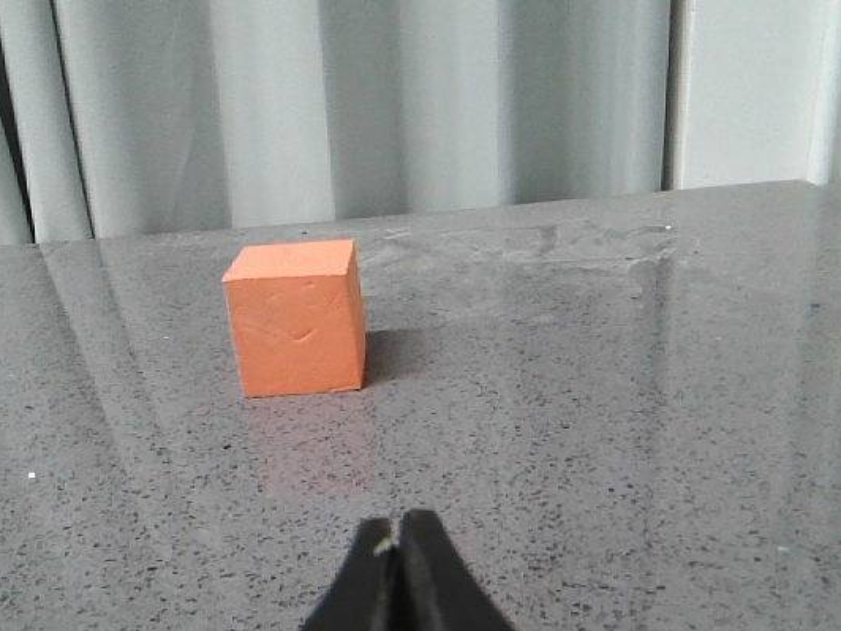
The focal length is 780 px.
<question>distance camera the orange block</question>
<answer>In this image, the depth of the orange block is roughly 37.0 cm.</answer>
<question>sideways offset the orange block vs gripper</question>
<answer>Measured sideways from the fingers, the position of the orange block is 5.2 cm left.</answer>
